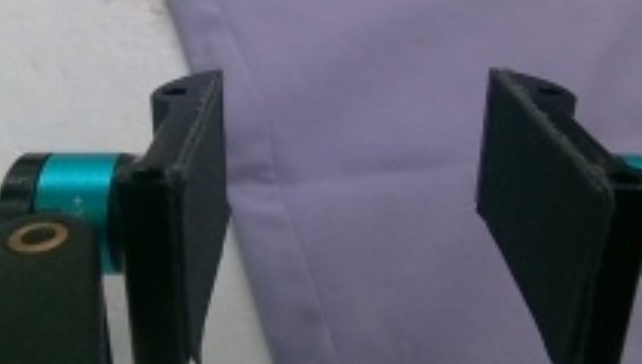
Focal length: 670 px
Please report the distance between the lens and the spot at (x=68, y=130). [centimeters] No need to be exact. 14 centimeters
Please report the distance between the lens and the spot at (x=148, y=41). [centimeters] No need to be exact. 16 centimeters
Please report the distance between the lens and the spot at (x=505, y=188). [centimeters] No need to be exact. 10 centimeters
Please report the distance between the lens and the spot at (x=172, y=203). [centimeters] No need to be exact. 7 centimeters
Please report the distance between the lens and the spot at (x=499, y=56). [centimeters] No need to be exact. 18 centimeters
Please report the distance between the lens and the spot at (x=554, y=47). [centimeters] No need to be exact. 19 centimeters
